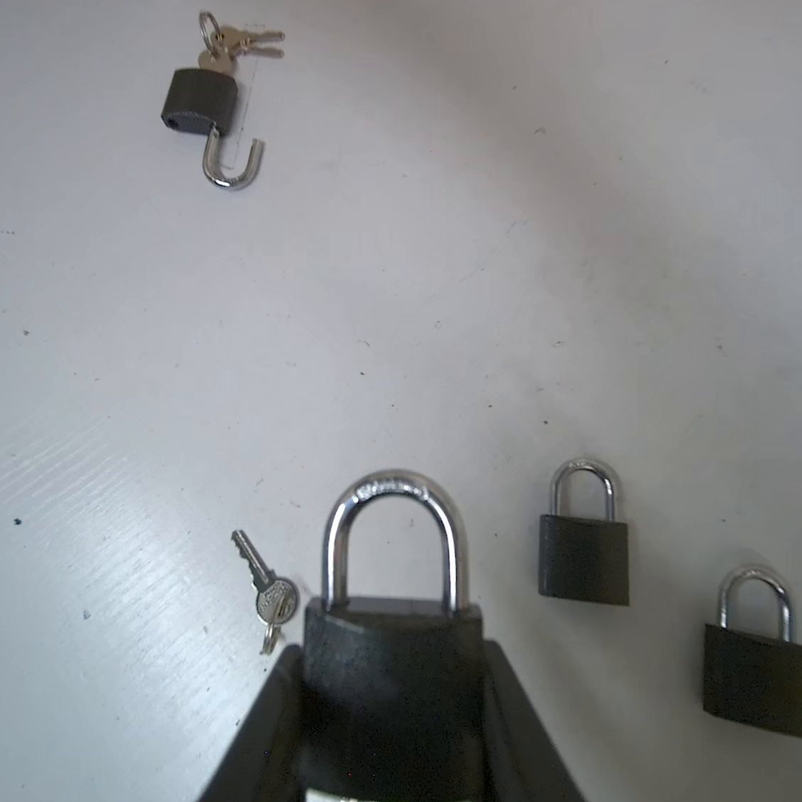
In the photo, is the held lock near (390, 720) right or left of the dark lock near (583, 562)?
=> left
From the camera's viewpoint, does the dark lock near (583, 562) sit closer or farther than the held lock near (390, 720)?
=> farther
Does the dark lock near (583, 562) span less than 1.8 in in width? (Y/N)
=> Y
